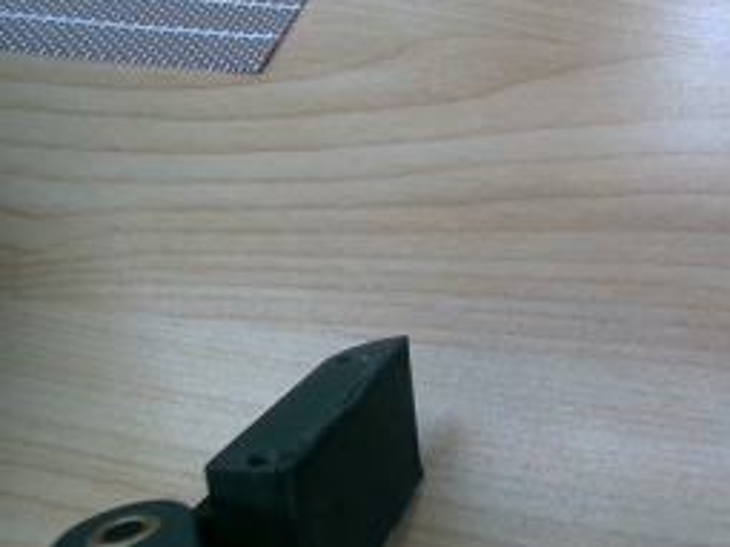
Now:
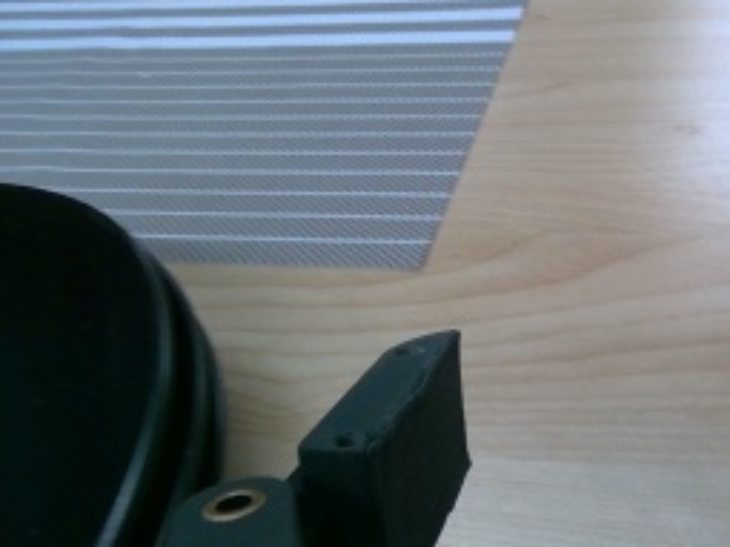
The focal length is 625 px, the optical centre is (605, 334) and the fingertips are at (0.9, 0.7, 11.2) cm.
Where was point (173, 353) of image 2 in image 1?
out of view
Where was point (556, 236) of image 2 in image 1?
[459, 41]
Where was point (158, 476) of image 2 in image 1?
out of view
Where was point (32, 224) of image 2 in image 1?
out of view
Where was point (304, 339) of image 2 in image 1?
[78, 158]
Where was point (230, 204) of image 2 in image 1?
out of view
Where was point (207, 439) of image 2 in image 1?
out of view
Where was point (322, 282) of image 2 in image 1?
[115, 81]
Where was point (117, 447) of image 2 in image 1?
out of view
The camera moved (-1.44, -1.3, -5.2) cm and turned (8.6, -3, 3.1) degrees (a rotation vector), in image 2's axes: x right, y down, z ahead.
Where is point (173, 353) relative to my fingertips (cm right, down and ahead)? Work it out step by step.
Match in image 1: out of view, so can't triangulate
Estimated depth ≈ 13.9 cm
Right of the camera = (x - centre x) * depth / focal length = (173 - 605) * 13.9 / 625 = -9.6 cm
Down from the camera = (y - centre y) * depth / focal length = (353 - 334) * 13.9 / 625 = 0.4 cm
Offset = (right, down, depth) - fingertips = (-9.6, 0.4, 13.9) - (0.9, 0.7, 11.2) = (-10.5, -0.3, 2.7) cm
Would closing now pinch that exact spot? no
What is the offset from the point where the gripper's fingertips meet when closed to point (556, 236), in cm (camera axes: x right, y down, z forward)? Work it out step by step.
Match in image 1: (459, 41)
Lens distortion: small
With the camera's turn undone = (459, 41) rotated by (-8.6, 3, -3.1) degrees = (488, 158)
Parallax in y = 158 - 236 = -78 px
Pixels from centre = 158 - 334 = -176 px
Depth = (focal length * move down - pixels from centre * move ahead) / parallax = (625 * (-1.3) - (-176) * (-5.2)) / (-78) = (-812.5 - 915.2) / (-78) = -1727.7 / (-78) = 22.2 cm
Right of the camera = (x - centre x) * depth / focal length = (556 - 605) * 22.2 / 625 = -1.7 cm
Down from the camera = (y - centre y) * depth / focal length = (236 - 334) * 22.2 / 625 = -3.5 cm
Offset = (right, down, depth) - fingertips = (-1.7, -3.5, 22.2) - (0.9, 0.7, 11.2) = (-2.6, -4.2, 11.0) cm
Would closing now pinch that exact spot? no
